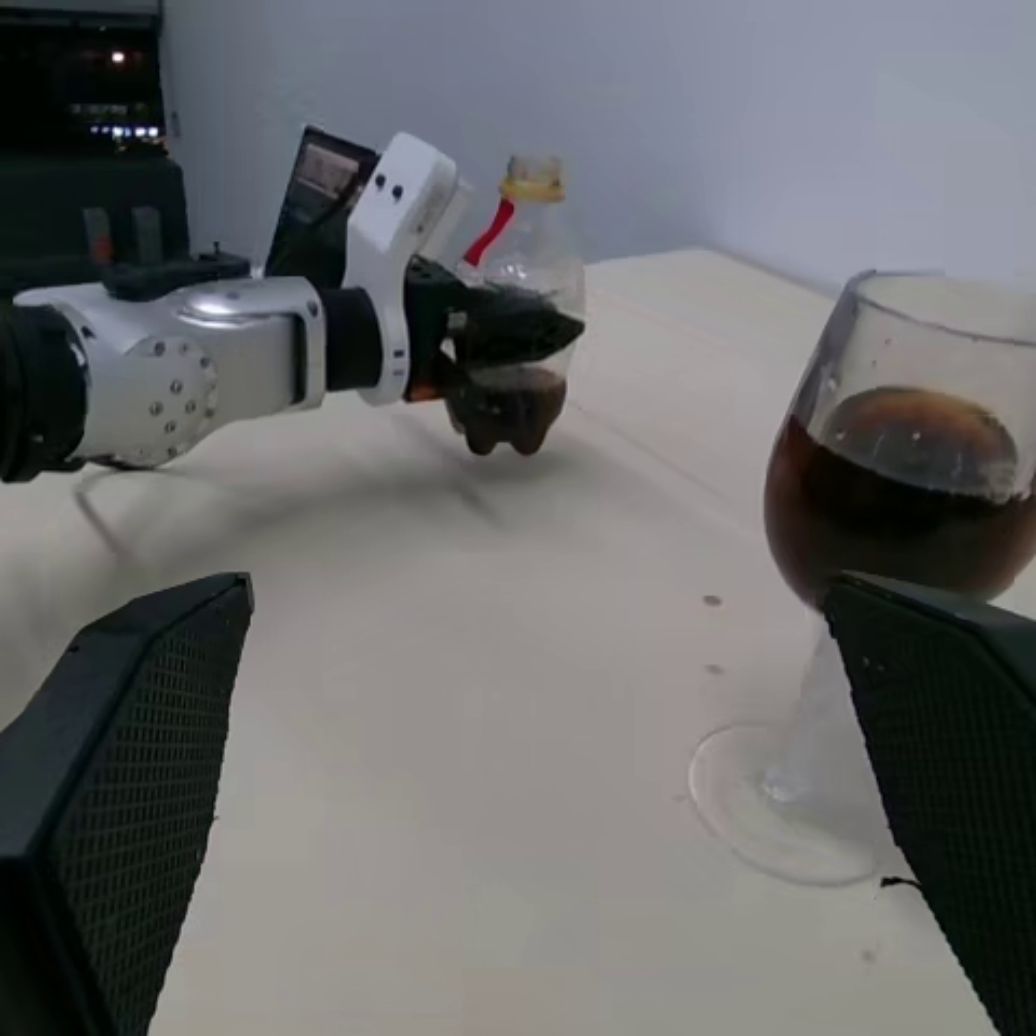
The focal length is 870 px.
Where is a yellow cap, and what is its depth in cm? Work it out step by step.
Position in the image: (532, 178)
Edge pixels: (506, 176), (564, 181)
Span in the image = √((564 - 506)² + (181 - 176)²) = 58 px
True span ≈ 2.9 cm
Distance = focal length × true span / span in the image = 870 × 2.9 / 58 = 43.5 cm
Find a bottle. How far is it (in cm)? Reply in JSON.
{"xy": [501, 404], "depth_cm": 44.8}
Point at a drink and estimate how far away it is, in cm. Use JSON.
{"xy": [901, 495], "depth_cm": 19.6}
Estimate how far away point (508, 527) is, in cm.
44.0
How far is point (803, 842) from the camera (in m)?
0.28
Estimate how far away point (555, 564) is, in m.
0.41
